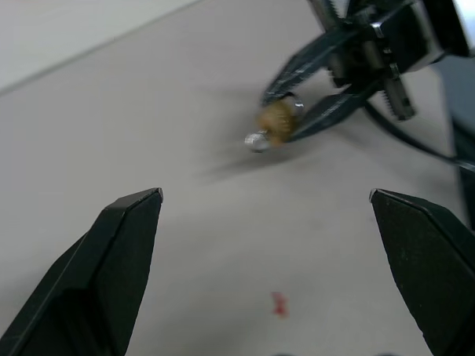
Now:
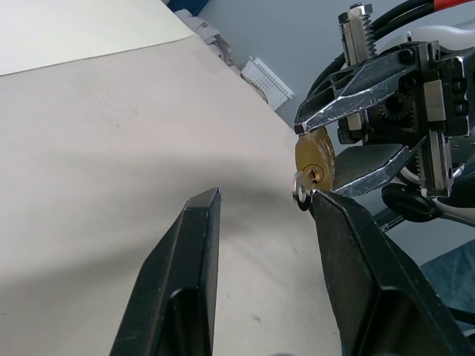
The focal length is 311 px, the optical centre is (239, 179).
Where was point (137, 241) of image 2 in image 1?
[236, 155]
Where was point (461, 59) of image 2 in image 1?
moved
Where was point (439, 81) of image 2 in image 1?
moved
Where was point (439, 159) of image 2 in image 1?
moved
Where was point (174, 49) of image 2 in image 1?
out of view
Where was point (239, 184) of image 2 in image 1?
hidden
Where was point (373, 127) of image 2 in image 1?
moved
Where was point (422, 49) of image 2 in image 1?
moved
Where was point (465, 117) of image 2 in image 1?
moved
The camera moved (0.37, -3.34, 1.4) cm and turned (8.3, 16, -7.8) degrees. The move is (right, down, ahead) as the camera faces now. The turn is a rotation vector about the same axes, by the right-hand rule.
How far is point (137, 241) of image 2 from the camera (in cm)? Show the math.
Match in image 1: (236, 155)
Lens distortion: small
Corrected for the turn = (236, 155) rotated by (-8.3, -16, 7.8) degrees = (147, 194)
Shift in y = 194 − 241 = -47 px
Pixels from centre = 194 − 179 = 15 px
Depth = (focal length × move down − pixels from centre × move ahead) ÷ shift = (311 × (-3.34) − 15 × 1.4) ÷ (-47) = (-1038.74 − 21) ÷ (-47) = -1059.74 ÷ (-47) = 22.5 cm
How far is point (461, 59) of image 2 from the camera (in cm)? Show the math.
Match in image 1: it moved, so can't triangulate
Estimated depth ≈ 13.1 cm
